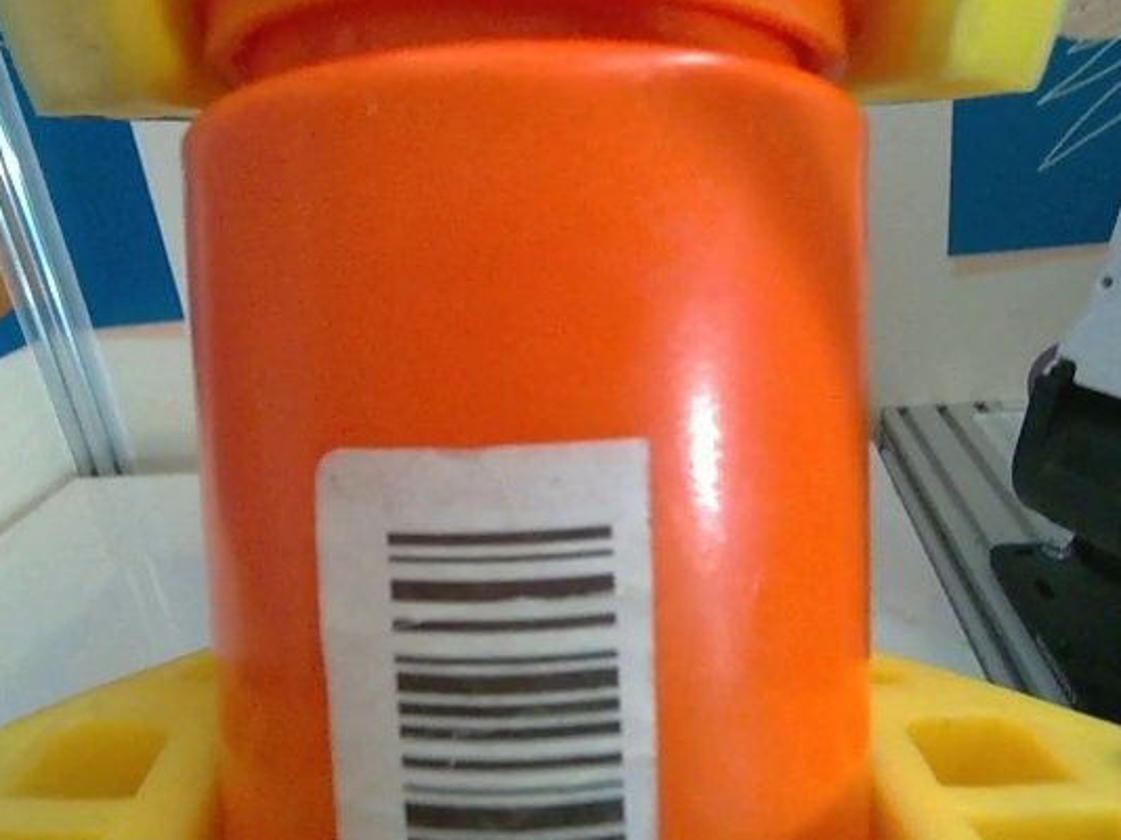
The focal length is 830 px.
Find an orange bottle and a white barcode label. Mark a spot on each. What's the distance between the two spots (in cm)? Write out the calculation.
Orange bottle: pixel (525, 177), depth ~ 4.7 cm
White barcode label: pixel (488, 589), depth ~ 4.9 cm
Gap across the image ~ 2.4 cm
Depth gap = 4.9 - 4.7 = 0.2 cm
Total distance = sqrt(gap across the image**2 + depth gap**2) = sqrt(2.4**2 + 0.2**2) = 2.4 cm
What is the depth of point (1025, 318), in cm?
63.6
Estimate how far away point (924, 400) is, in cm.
67.3
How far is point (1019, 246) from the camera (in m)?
0.618
